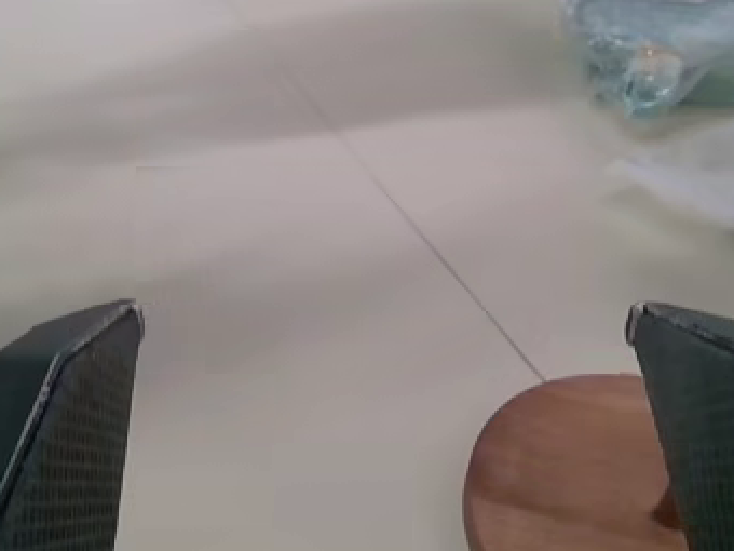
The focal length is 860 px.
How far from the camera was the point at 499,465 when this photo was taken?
13.31 inches

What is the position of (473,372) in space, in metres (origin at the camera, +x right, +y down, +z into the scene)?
(0.047, 0.044, 0.395)

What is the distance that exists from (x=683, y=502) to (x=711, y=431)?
1.2 centimetres

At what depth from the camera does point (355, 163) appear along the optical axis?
0.53m

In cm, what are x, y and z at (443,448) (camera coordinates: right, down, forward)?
(3.0, 7.0, 35.4)

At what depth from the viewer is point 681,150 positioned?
0.57m

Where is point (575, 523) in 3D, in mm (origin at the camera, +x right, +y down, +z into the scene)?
(75, 91, 324)

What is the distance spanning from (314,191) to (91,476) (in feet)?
1.40

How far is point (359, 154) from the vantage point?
1.771ft

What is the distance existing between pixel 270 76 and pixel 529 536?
40.4 centimetres

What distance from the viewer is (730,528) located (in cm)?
8.3

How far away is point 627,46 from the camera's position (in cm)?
61.1

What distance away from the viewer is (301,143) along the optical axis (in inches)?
21.30

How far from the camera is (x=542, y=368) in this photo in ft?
1.33

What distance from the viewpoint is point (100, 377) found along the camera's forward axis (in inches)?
3.15

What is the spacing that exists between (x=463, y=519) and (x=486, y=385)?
0.260 ft
